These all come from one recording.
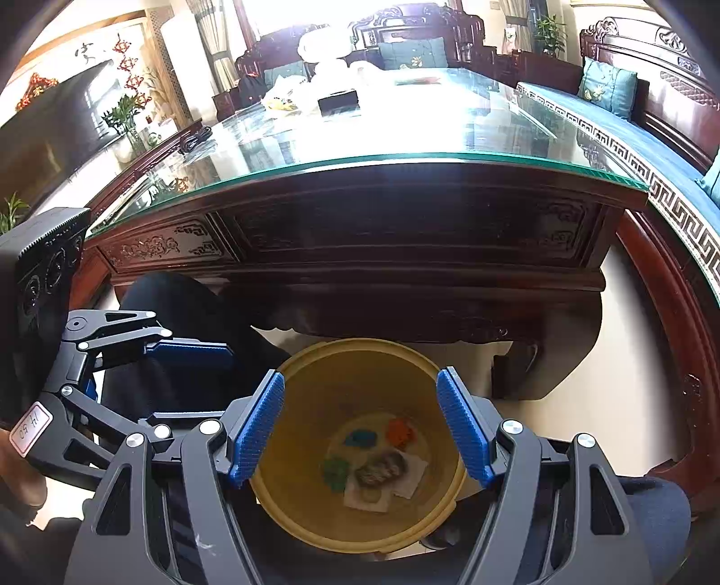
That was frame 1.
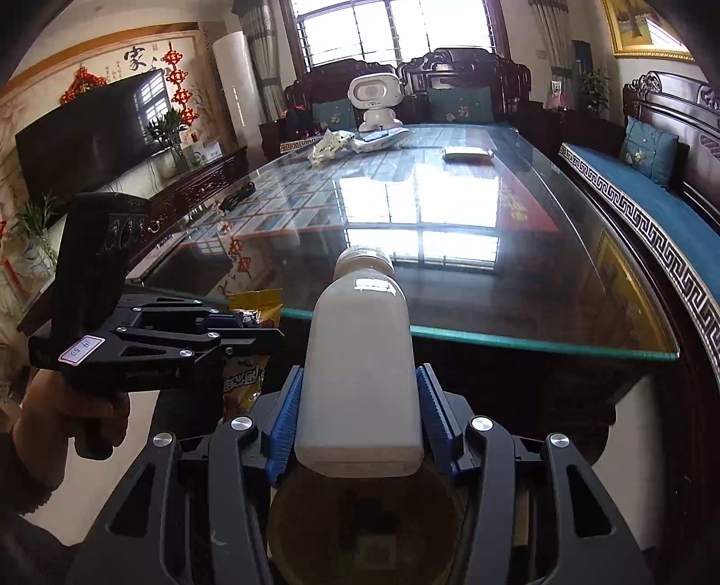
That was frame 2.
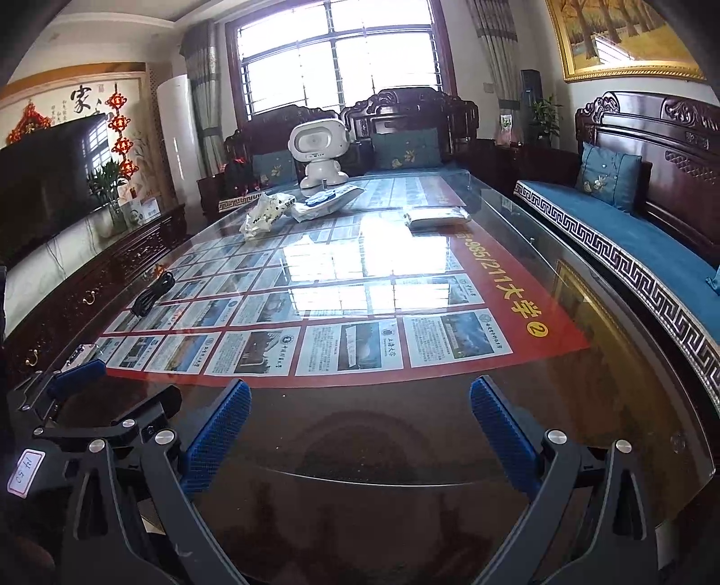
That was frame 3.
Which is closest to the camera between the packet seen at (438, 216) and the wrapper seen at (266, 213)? packet
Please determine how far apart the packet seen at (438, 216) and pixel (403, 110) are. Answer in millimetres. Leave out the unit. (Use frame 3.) 1871
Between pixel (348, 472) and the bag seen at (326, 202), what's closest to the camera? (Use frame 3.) pixel (348, 472)
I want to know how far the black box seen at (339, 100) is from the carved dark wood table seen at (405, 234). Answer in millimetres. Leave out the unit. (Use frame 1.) 284
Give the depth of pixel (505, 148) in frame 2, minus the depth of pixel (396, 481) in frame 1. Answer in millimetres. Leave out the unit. 224
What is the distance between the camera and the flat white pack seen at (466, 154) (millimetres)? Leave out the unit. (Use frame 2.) 552
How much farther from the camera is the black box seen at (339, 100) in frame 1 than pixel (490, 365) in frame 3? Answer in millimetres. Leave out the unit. 144
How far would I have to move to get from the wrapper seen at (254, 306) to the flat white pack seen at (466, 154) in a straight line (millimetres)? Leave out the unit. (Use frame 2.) 600
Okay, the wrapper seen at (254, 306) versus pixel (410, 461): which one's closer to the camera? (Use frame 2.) pixel (410, 461)
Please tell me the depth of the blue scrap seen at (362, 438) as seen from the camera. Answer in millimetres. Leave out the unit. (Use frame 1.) 513
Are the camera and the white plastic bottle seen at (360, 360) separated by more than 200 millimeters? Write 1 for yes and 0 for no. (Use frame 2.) 0
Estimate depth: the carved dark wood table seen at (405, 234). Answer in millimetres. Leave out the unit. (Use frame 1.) 274
